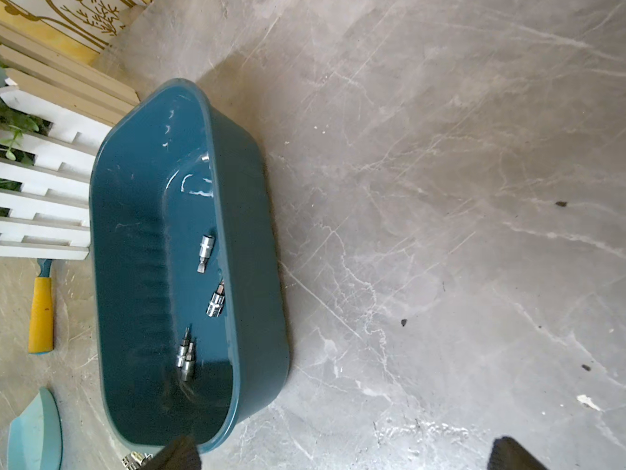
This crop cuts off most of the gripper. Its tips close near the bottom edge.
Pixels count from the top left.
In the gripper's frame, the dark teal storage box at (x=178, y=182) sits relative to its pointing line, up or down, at 2.2 cm up.
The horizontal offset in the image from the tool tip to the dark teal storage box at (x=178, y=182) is 16.5 cm to the left.
